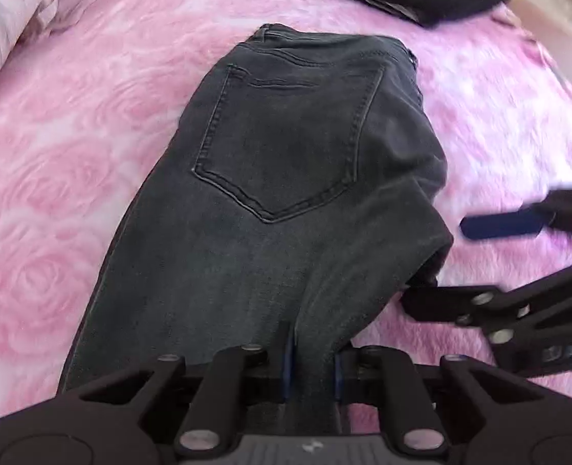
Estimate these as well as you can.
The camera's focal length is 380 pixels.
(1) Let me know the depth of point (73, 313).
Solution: 242 mm
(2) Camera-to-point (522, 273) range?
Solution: 265 mm
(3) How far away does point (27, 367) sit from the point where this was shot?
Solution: 214 mm
